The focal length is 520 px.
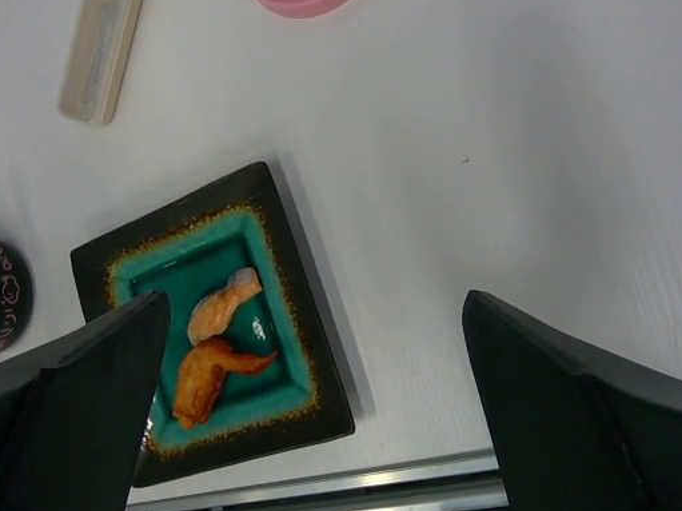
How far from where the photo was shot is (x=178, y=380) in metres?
0.405

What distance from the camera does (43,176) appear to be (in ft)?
1.601

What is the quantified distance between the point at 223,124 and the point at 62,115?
0.522ft

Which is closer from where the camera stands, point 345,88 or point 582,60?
point 582,60

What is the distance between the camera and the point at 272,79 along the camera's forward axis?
0.401 meters

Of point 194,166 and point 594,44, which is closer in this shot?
point 594,44

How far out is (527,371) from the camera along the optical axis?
10.7 centimetres

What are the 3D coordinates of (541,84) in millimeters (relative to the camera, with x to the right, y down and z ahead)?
(128, -110, 335)

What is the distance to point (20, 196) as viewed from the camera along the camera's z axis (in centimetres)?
49.9

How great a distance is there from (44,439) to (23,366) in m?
0.015

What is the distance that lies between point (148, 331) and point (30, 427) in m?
0.054

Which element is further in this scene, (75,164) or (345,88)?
(75,164)

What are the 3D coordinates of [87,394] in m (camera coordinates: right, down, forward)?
(-0.048, 0.026, 0.097)

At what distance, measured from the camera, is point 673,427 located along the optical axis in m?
0.064

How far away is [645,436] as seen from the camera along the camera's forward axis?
0.070 m

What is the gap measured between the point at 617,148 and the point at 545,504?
0.279m

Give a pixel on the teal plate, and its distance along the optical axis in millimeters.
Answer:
[287, 243], 380 millimeters

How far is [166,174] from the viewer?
43.7 centimetres
